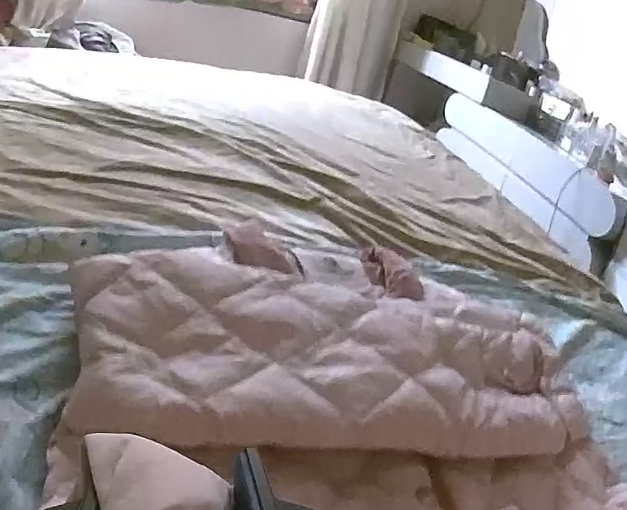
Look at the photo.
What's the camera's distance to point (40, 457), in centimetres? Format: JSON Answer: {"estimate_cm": 28.3}
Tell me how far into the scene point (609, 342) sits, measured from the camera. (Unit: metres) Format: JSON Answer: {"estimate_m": 0.754}
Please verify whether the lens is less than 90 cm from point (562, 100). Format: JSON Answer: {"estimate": false}
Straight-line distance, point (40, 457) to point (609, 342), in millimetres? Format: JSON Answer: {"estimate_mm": 835}
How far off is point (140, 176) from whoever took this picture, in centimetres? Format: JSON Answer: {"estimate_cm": 71.8}
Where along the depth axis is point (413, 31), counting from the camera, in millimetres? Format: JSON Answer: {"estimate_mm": 2859}
